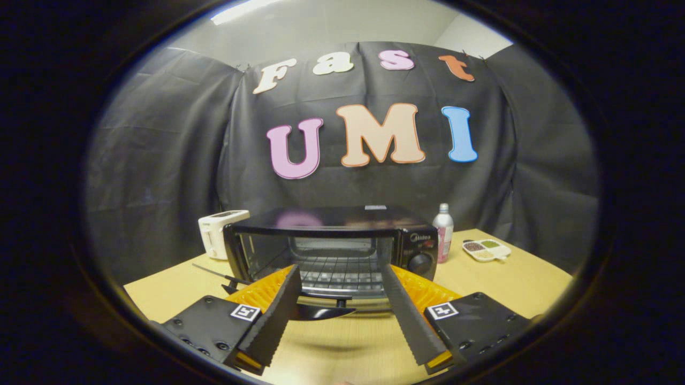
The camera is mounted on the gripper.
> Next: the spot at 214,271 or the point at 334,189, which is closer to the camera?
the spot at 214,271
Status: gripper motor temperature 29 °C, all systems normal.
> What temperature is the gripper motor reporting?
The gripper motor is reporting 29 °C.
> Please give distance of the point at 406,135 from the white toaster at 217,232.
811 mm
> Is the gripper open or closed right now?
Open
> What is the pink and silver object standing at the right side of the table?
A bottle
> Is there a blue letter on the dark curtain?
Yes, there is.
